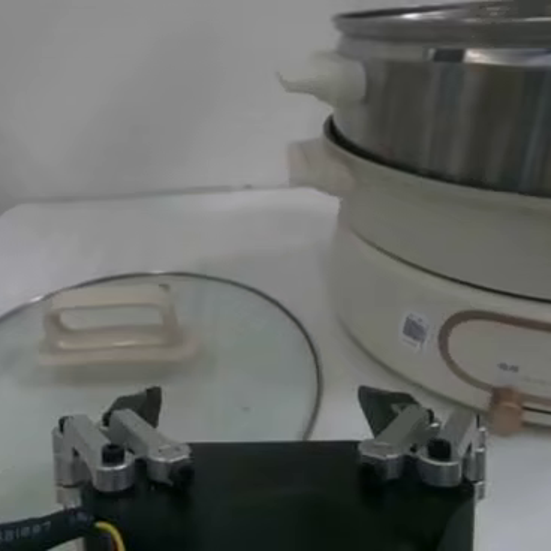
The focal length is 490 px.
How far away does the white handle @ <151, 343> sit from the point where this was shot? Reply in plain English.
About 33.9 cm.
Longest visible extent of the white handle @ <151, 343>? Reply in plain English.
Roughly 9.0 cm at its longest.
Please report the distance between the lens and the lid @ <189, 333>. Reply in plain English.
The depth is 34.8 cm.
